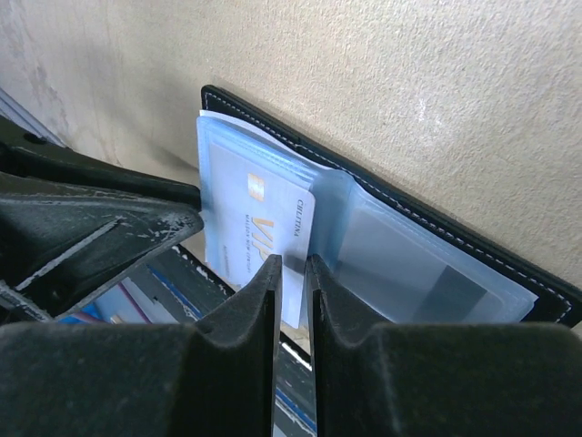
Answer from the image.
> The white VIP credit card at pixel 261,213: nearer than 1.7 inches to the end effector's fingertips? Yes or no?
Yes.
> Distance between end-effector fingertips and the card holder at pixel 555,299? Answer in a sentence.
The gap from the gripper tips to the card holder at pixel 555,299 is around 89 millimeters.
